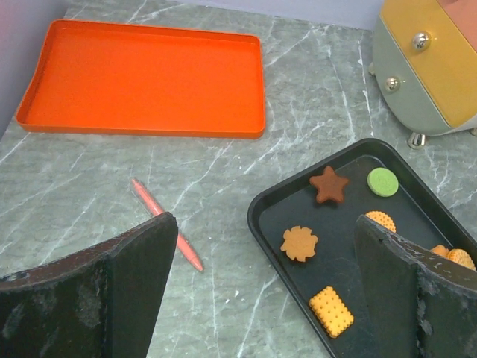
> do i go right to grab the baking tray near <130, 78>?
Nope.
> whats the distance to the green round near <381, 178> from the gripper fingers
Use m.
0.340 m.
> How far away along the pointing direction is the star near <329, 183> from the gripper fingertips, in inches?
7.3 in.
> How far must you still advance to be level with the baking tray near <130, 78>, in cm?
33.6 cm.
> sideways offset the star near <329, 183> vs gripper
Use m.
0.074 m right.
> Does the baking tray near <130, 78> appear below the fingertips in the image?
Nope.
